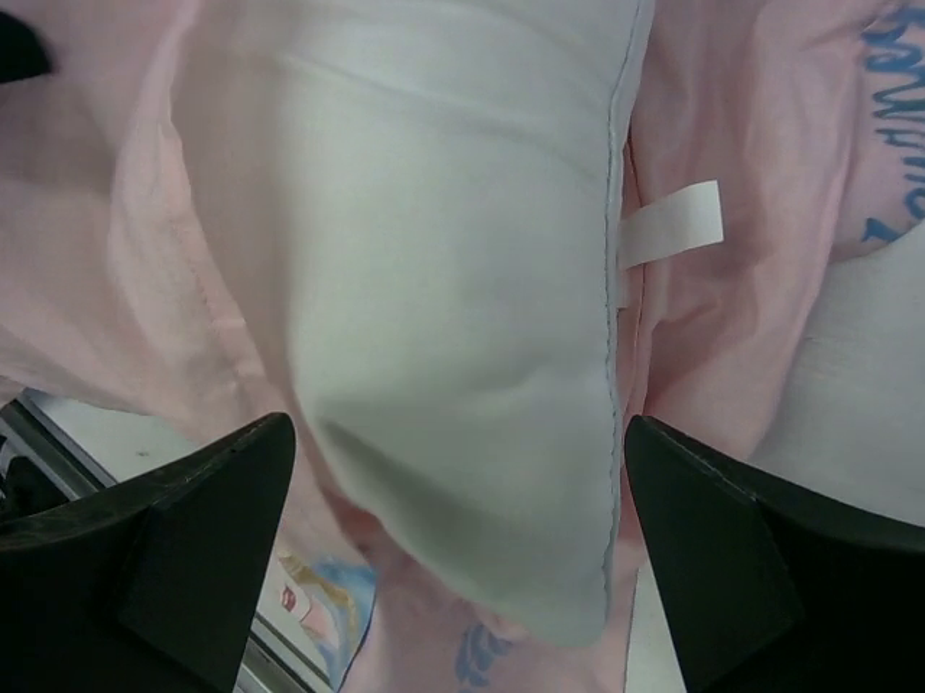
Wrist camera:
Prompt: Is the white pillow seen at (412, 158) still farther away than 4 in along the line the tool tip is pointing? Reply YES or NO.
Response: NO.

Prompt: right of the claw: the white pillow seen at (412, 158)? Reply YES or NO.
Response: NO.

